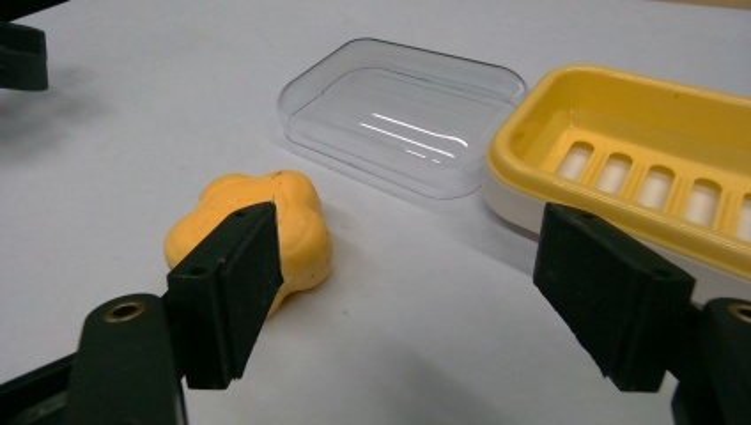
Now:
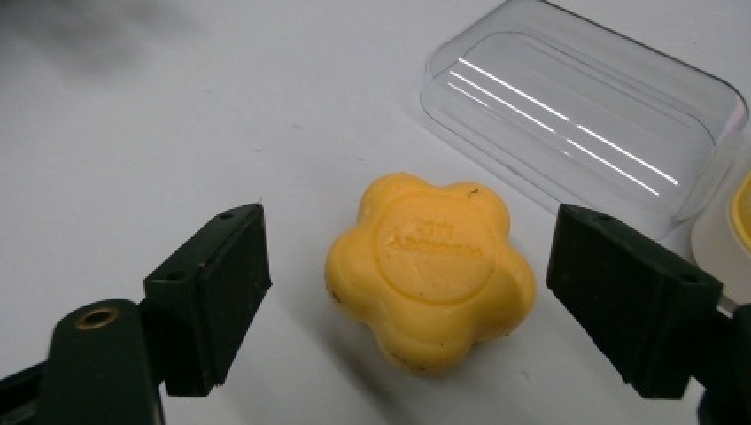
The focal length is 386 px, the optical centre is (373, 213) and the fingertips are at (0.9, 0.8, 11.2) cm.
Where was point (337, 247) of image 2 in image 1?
[171, 231]
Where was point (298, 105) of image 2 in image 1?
[184, 152]
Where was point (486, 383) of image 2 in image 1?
[311, 326]
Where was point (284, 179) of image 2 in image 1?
[167, 207]
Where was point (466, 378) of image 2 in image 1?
[293, 324]
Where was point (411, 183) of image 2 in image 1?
[233, 177]
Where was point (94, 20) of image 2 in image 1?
[28, 121]
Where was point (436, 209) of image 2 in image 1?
[246, 191]
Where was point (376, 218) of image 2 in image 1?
[200, 205]
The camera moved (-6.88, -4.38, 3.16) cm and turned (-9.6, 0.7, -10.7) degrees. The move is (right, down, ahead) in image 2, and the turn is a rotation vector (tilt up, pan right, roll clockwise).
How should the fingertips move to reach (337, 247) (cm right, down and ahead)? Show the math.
Match in image 1: (171, 231)
Lens distortion: small
Without the rotation = (171, 231) rotated by (9.6, -0.7, 10.7) degrees = (168, 127)
Disparity in x = 168 - 337 = -169 px
Pixels from centre = 168 - 373 = -205 px
Depth = (focal length * move right - pixels from centre * move ahead) / disparity = (386 * (-6.88) - (-205) * 3.16) / (-169) = (-2655.68 - (-647.8)) / (-169) = -2007.88 / (-169) = 11.9 cm
Right of the camera = (x - centre x) * depth / focal length = (337 - 373) * 11.9 / 386 = -1.1 cm
Down from the camera = (y - centre y) * depth / focal length = (247 - 213) * 11.9 / 386 = 1.0 cm
From the fingertips = (right, down, depth) - fingertips = (-1.1, 1.0, 11.9) - (0.9, 0.8, 11.2) = (-2.0, 0.2, 0.7) cm
Would closing now pinch that exact spot? maybe
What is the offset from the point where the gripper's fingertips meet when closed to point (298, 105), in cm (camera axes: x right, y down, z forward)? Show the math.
Match in image 1: (184, 152)
Lens distortion: small
Without the rotation = (184, 152) rotated by (9.6, -0.7, 10.7) degrees = (190, 46)
Disparity in x = 190 - 298 = -108 px
Pixels from centre = 190 - 373 = -183 px
Depth = (focal length * move right - pixels from centre * move ahead) / disparity = (386 * (-6.88) - (-183) * 3.16) / (-108) = (-2655.68 - (-578.28)) / (-108) = -2077.4 / (-108) = 19.2 cm
Right of the camera = (x - centre x) * depth / focal length = (298 - 373) * 19.2 / 386 = -3.7 cm
Down from the camera = (y - centre y) * depth / focal length = (105 - 213) * 19.2 / 386 = -5.4 cm
From the fingertips = (right, down, depth) - fingertips = (-3.7, -5.4, 19.2) - (0.9, 0.8, 11.2) = (-4.6, -6.2, 8.0) cm
Would closing now pinch that exact spot? no
